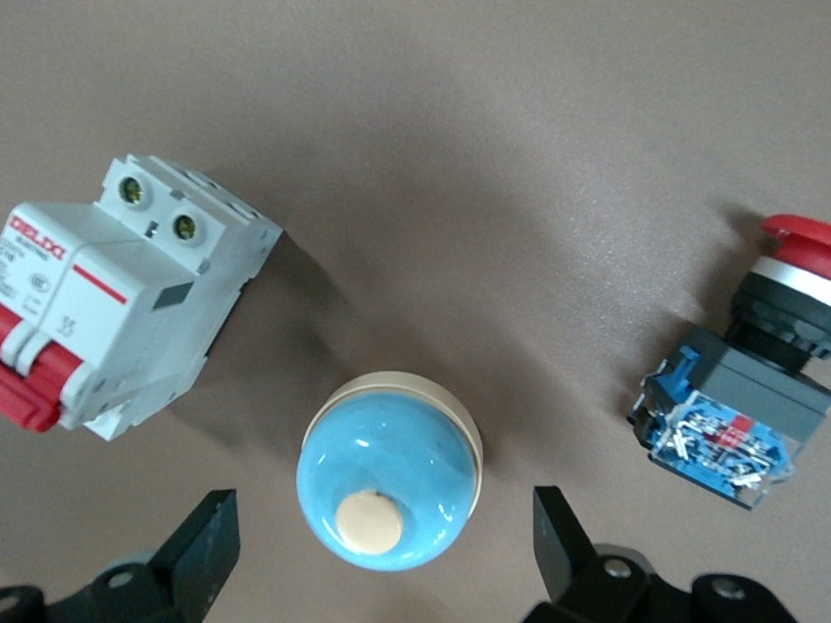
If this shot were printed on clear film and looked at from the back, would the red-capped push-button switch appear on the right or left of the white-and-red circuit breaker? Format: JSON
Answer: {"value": "left"}
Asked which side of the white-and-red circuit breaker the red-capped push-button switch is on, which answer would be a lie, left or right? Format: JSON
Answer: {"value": "left"}
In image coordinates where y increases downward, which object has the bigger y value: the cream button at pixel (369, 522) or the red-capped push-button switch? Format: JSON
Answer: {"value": "the cream button"}
